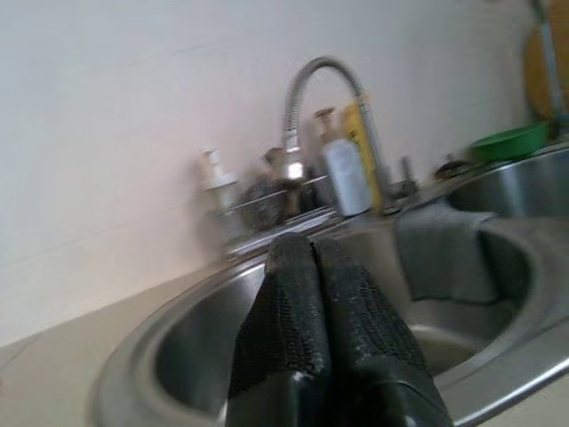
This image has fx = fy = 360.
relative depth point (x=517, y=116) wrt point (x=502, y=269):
0.459 meters
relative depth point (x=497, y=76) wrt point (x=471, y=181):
0.190 meters
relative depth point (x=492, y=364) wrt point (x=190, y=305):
-0.260 meters
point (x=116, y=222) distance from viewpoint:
0.558 meters
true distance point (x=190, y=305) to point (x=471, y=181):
0.501 meters
